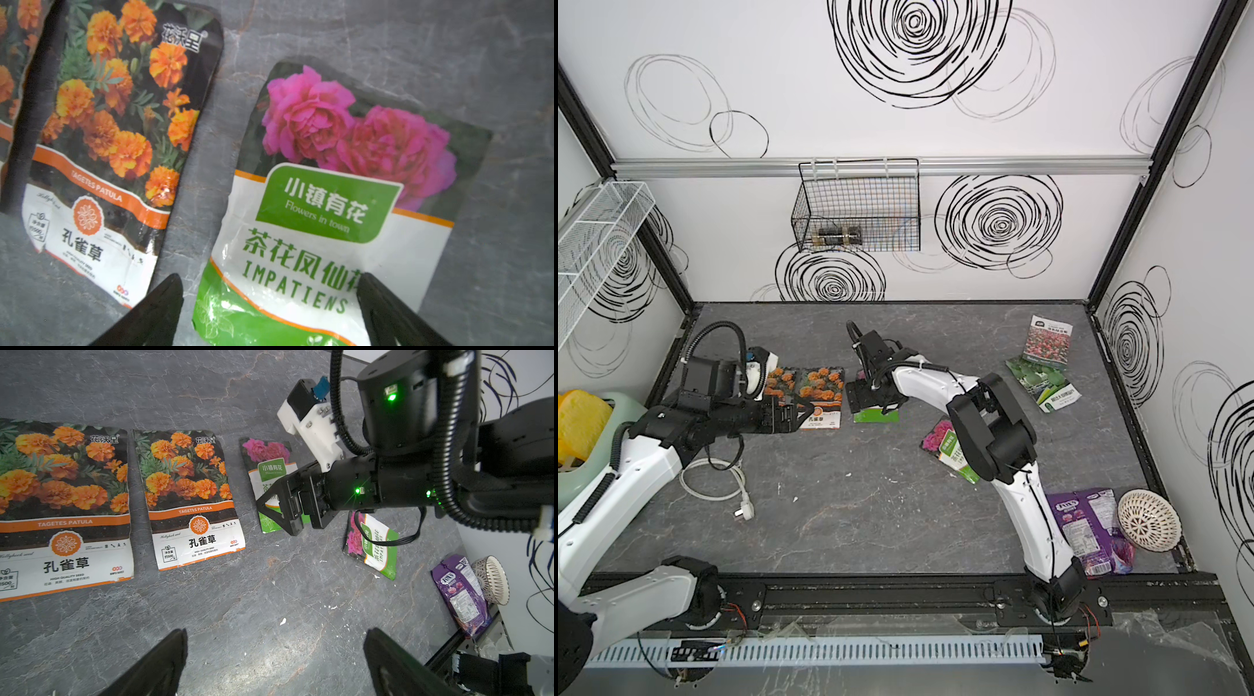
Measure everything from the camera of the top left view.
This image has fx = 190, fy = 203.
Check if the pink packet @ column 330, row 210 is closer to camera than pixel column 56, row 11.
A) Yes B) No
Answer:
A)
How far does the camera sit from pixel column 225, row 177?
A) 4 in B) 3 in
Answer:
A)
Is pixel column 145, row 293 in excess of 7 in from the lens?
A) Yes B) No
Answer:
B)
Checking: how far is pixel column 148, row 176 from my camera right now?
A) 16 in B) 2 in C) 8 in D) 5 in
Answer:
D)
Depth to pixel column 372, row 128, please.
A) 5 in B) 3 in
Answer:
B)
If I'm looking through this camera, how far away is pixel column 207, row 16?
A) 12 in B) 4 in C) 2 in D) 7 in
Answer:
B)
